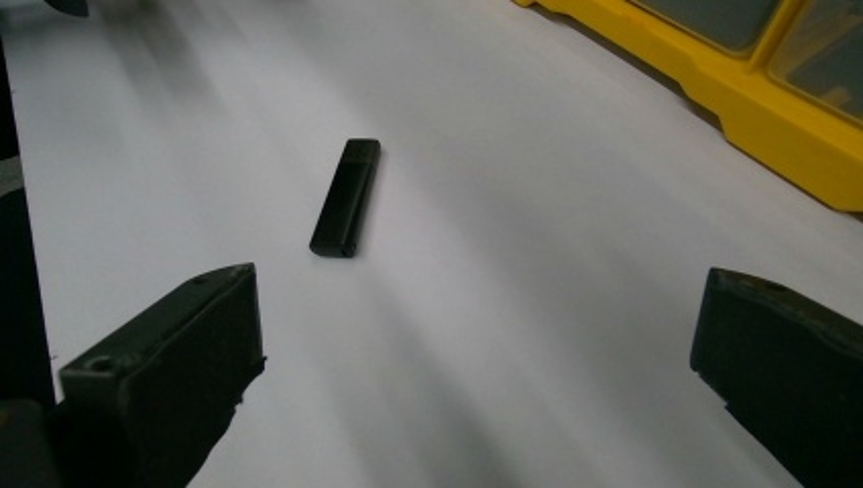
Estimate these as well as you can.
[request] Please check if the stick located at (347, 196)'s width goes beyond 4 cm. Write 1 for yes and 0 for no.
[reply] 0
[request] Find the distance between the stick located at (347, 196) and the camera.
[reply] About 189 mm.
